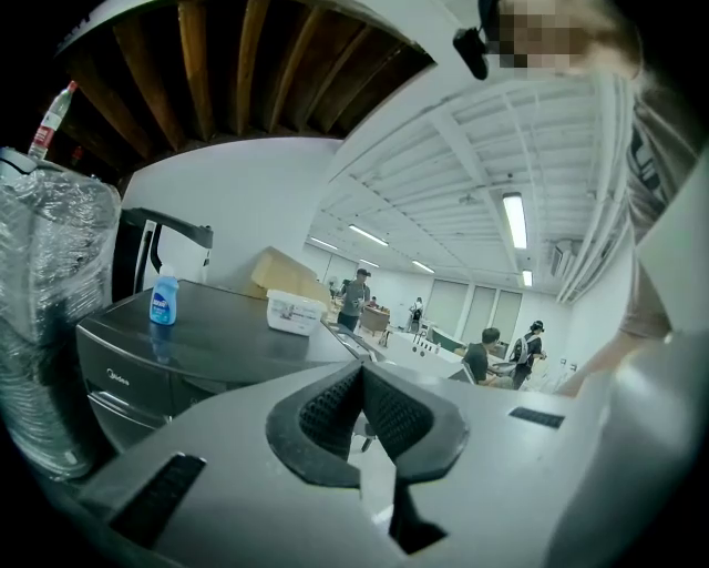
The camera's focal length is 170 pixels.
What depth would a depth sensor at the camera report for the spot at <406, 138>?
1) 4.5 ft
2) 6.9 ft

1

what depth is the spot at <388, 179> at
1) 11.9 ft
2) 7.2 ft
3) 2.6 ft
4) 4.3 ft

2

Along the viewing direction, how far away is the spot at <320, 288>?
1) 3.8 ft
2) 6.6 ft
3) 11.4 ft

1

